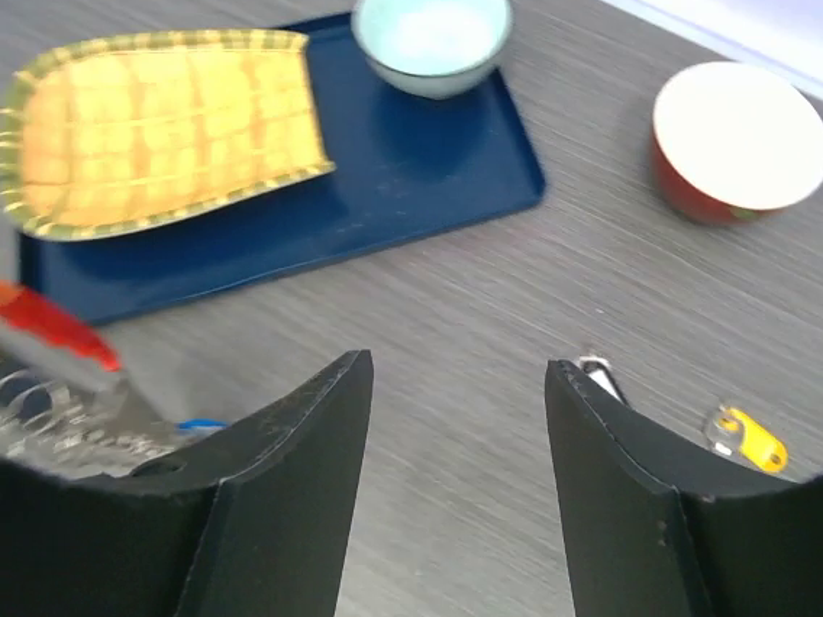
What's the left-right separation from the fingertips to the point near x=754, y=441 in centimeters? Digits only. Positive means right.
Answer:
18.5
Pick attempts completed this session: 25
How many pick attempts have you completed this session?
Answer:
I have completed 25 pick attempts this session.
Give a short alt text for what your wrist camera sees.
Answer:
Gripper above a table with bowls and a tray
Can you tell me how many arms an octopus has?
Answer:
An octopus has eight arms.
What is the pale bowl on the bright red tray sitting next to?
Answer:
The tray is dark blue; a yellow checked item
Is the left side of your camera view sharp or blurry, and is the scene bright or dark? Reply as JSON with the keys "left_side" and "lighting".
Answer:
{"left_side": "blurry", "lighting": "bright"}
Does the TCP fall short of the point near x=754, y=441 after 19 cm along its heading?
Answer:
no
